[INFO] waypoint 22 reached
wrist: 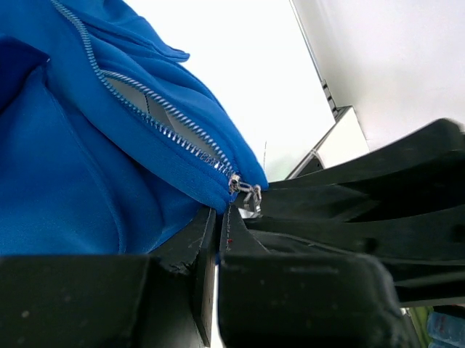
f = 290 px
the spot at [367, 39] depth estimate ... 0.567 metres.
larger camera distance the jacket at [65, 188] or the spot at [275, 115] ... The spot at [275, 115].
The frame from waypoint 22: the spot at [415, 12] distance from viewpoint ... 0.491 metres.
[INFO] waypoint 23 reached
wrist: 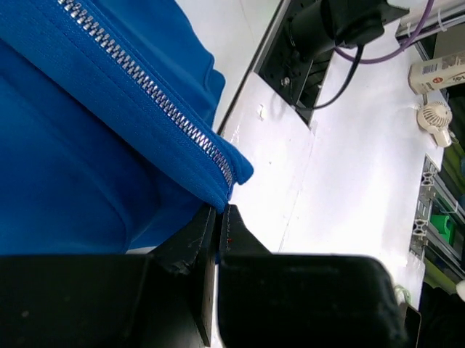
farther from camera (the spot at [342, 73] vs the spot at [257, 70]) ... The spot at [342, 73].
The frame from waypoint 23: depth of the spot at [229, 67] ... 0.343 metres.
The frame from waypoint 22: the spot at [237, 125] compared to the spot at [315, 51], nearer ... The spot at [237, 125].
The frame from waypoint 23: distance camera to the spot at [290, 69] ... 0.393 metres.
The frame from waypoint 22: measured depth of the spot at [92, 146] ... 0.155 metres.
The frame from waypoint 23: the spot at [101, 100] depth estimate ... 0.131 metres.
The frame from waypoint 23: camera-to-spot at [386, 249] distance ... 0.537 metres.
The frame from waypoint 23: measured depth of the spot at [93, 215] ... 0.154 metres.
